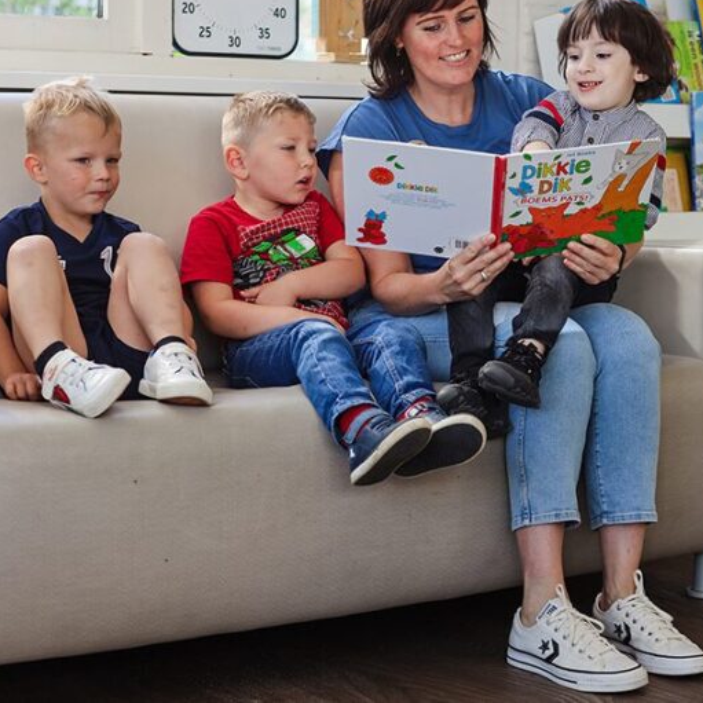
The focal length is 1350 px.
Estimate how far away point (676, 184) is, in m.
3.318
